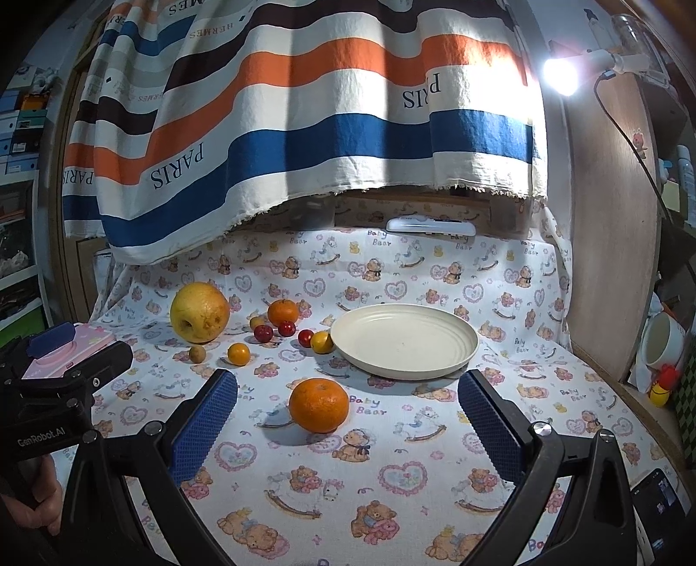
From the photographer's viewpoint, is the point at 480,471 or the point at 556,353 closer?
the point at 480,471

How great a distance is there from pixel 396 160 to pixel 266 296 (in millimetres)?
322

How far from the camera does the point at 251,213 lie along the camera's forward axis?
31.5cm

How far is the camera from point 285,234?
42.4cm

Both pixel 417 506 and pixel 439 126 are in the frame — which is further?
pixel 439 126

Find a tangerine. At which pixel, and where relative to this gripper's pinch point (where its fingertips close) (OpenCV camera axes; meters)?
(283,311), offset (-0.101, -0.008, 0.277)

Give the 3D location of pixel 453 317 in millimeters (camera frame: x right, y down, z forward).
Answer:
(162, 36, 385)

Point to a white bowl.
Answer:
(661, 340)

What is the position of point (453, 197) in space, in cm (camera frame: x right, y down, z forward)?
(22.8, -20.7, 51.7)

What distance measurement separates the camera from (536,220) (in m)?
0.420

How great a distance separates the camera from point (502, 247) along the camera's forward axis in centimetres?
38.9

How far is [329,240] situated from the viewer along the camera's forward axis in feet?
1.367

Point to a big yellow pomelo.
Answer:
[199,311]

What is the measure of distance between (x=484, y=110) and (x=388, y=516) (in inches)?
17.83

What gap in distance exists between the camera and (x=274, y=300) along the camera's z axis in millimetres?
454

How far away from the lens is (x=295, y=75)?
1.012 ft

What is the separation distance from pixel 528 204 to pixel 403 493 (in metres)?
0.457

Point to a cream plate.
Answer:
[453,362]

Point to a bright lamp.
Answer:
(561, 76)

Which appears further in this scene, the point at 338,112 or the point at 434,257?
the point at 434,257

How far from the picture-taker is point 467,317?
41.7 cm

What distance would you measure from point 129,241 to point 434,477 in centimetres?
57.0
